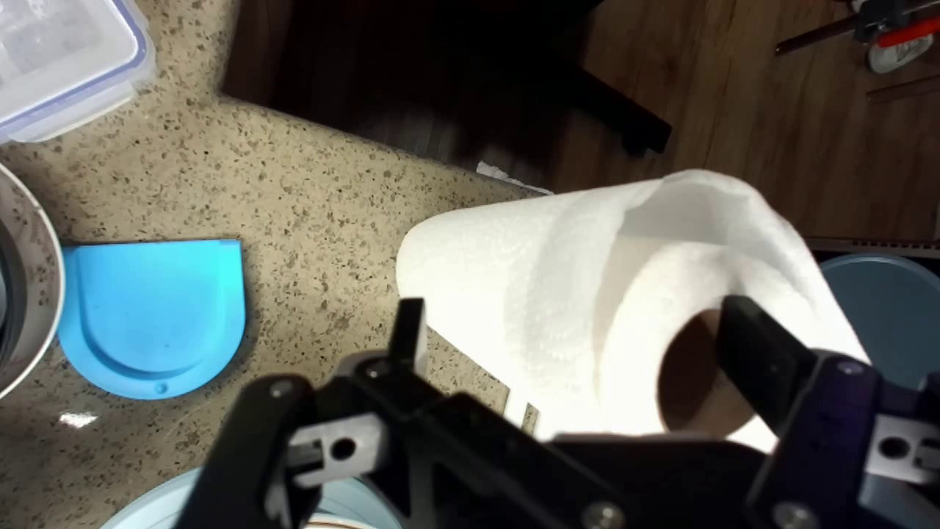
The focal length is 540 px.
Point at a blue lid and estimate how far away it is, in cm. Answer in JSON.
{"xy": [151, 328], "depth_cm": 35.4}
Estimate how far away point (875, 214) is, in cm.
176.7
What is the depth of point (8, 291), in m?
0.284
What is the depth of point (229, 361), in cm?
36.8
